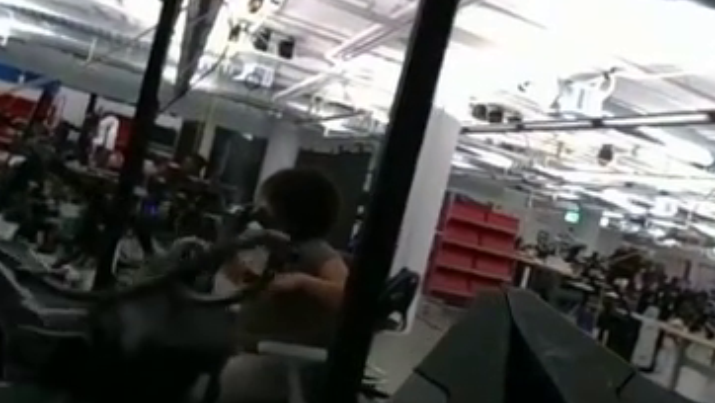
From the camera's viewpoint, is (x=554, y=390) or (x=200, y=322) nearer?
(x=554, y=390)

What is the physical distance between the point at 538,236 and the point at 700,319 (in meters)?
1.430

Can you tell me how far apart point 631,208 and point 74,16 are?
15.158ft

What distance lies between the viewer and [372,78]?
516.0cm

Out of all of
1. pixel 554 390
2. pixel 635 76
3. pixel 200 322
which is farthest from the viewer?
pixel 635 76

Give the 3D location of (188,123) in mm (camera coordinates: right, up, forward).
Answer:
(-1265, 595, 5156)

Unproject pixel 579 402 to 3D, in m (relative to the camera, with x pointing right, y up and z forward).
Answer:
(0.024, -0.021, 0.065)

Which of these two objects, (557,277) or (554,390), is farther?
(557,277)

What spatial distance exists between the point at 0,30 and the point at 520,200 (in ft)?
13.604

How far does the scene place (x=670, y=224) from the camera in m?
5.007

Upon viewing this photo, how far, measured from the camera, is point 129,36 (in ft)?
16.921

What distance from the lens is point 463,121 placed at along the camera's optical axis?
5.251 meters

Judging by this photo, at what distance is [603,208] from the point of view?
5.196 metres

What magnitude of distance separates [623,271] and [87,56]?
4.513 m

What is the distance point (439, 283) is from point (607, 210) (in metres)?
1.558

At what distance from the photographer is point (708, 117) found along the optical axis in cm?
441.1

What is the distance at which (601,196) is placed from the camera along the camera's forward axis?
5.203m

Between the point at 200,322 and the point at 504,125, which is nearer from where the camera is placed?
the point at 200,322

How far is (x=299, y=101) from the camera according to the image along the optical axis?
5170mm

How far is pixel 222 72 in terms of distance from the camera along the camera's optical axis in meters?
5.150

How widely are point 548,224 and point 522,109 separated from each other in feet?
3.234

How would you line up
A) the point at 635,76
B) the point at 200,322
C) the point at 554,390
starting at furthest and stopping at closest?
the point at 635,76 → the point at 200,322 → the point at 554,390

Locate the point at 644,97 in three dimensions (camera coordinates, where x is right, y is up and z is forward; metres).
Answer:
(2.280, 0.826, 4.818)
